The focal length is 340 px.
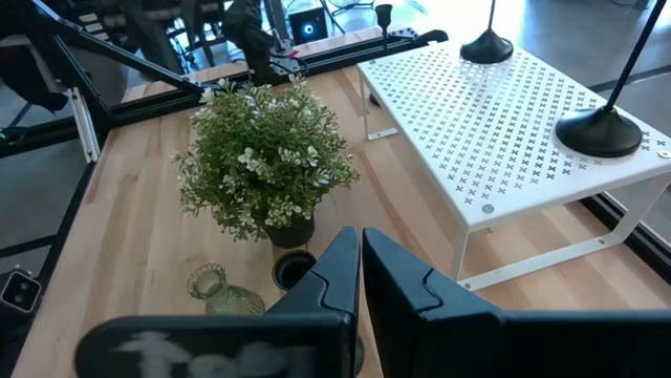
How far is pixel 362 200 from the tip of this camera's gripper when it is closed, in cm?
39.8

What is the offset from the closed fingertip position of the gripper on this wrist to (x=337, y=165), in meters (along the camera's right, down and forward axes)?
(-0.009, -0.042, 0.234)

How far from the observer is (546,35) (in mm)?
2524

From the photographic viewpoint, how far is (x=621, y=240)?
0.397m

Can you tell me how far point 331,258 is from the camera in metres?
0.082

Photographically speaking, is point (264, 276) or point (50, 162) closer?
point (264, 276)

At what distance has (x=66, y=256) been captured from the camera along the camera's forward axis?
51.0cm

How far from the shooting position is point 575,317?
1.42 inches

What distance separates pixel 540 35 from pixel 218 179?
2978mm

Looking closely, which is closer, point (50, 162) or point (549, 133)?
point (549, 133)

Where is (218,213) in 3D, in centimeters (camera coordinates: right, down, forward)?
(-11.7, 2.4, 34.3)

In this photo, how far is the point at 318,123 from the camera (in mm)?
338

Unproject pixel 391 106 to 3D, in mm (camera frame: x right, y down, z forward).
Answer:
(68, -101, 419)

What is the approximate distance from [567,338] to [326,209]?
0.469m

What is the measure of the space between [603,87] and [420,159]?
2.264 m

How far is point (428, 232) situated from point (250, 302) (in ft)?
0.783

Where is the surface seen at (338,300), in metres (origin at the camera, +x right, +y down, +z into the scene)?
(0.000, 0.020, 0.063)

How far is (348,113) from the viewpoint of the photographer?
665mm

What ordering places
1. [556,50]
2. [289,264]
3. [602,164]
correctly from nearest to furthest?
1. [289,264]
2. [602,164]
3. [556,50]

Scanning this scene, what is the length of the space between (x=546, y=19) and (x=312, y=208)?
10.538 feet

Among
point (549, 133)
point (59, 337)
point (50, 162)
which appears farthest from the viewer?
point (50, 162)

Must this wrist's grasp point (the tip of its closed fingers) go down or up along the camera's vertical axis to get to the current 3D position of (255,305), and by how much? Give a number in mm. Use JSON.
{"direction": "down", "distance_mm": 117}

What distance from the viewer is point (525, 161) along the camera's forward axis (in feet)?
1.055

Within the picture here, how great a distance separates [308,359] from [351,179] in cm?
33.2

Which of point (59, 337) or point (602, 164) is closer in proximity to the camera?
point (602, 164)

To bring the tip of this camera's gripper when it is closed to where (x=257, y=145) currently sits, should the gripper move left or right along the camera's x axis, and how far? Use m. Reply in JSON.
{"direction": "left", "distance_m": 0.084}

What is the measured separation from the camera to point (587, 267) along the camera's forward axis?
0.385m
